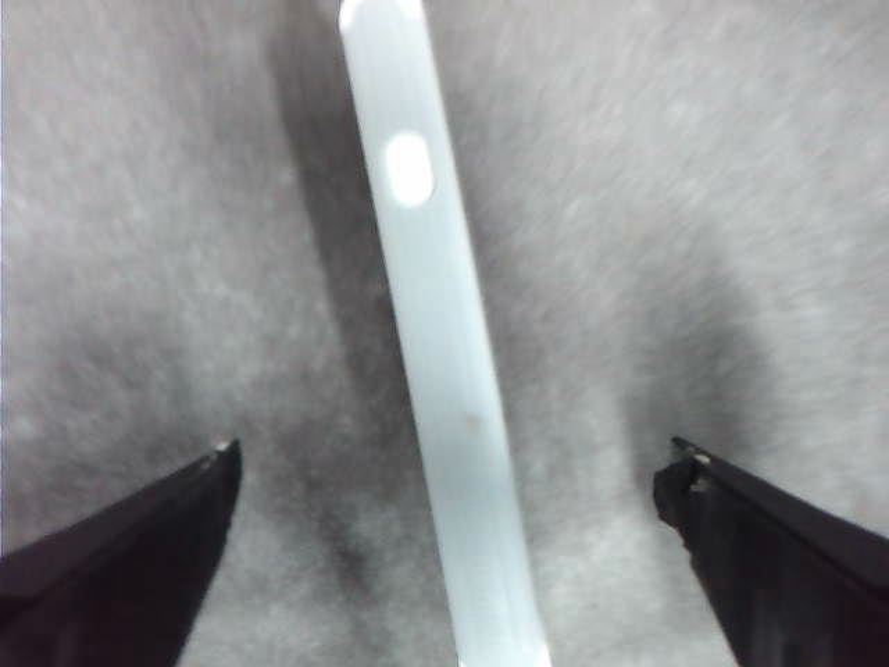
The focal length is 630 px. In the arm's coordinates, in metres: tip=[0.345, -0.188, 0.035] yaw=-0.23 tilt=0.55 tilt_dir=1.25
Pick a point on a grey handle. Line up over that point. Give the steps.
Grey handle: pixel (446, 417)
Spot straight below the gripper: (457, 484)
Error right in the image ≈ -0.002 m
Error up in the image ≈ 0.014 m
Image right, in the arm's axes = (cos(yaw), sin(yaw)) = (cos(-0.23), sin(-0.23)) = (0.974, -0.228)
Image up, in the arm's axes = (-sin(yaw), cos(yaw)) = (0.228, 0.974)
Move = error right · image right + error up · image up = -0.002 · (0.974, -0.228) + 0.014 · (0.228, 0.974) = (0.001, 0.014) m
Goal = tip + move = (0.345, -0.188) + (0.001, 0.014) = (0.346, -0.174) m
Distance to move = √(0.001² + 0.014²) = 0.014 m
Lined up already (within 0.02 m)? 0.014 < 0.02, so yes
